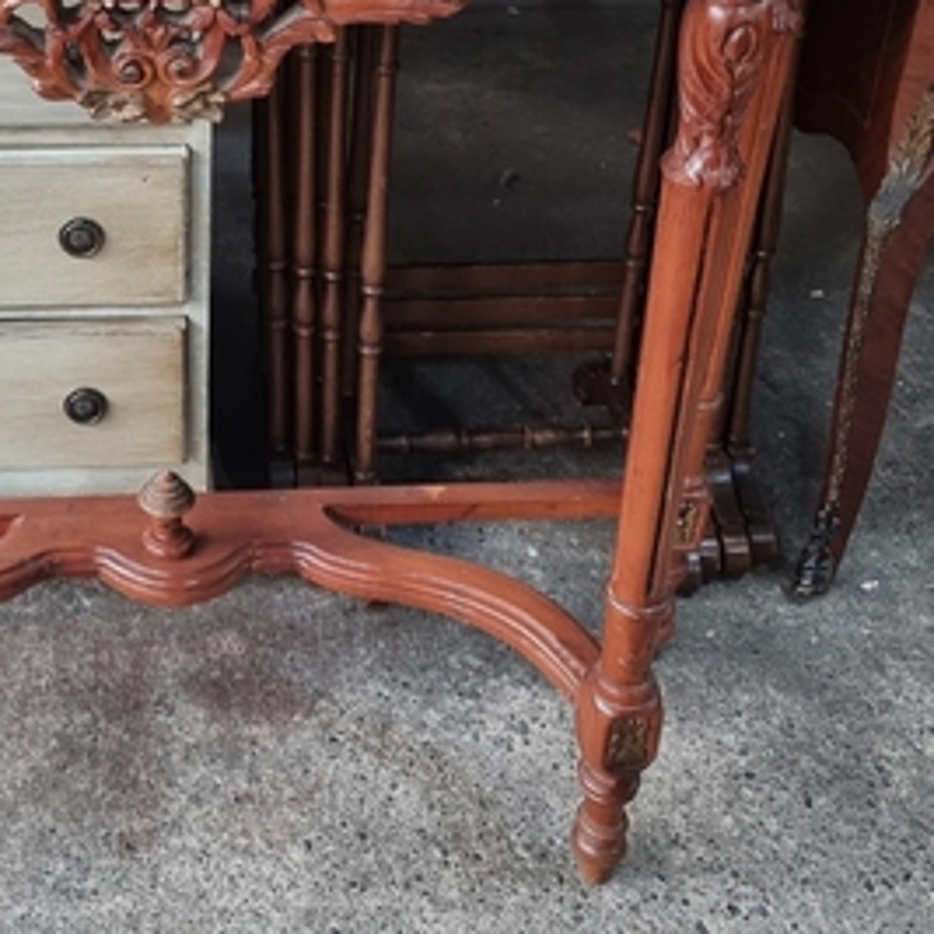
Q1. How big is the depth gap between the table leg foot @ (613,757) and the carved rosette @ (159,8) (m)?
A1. ~0.33 meters

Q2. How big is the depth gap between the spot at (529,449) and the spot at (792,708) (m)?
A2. ~0.35 meters

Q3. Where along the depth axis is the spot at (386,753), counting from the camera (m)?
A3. ~2.01 meters

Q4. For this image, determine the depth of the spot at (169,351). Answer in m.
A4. ~2.07 meters

